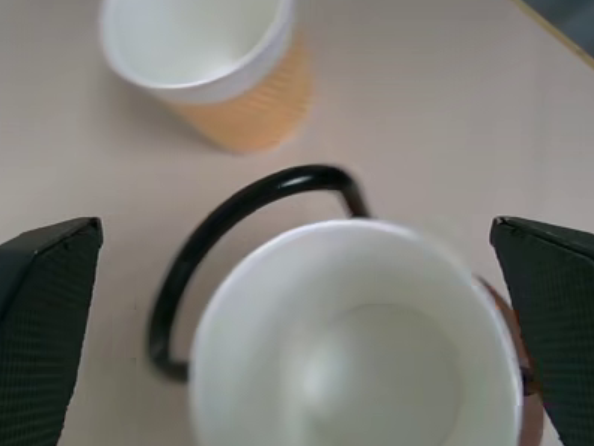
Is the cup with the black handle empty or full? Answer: The cup with the black handle appears to be empty.
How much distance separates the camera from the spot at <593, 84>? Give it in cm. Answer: Close to 25.3 cm.
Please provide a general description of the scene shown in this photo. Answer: The photo looks down on a pale surface where two cups with white interiors are standing. The nearer one has a black handle, while the other has an orange-tan exterior and a white rim. Dark, textured gripper fingers are visible at the left and right edges.
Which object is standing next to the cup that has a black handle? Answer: A cup with an orange-tan exterior and a white rim is standing next to it.
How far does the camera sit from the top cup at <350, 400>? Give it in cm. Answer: Its depth is about 20.9 cm.
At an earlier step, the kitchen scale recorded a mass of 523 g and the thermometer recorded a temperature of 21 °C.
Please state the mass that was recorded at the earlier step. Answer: The recorded mass was 523 g.
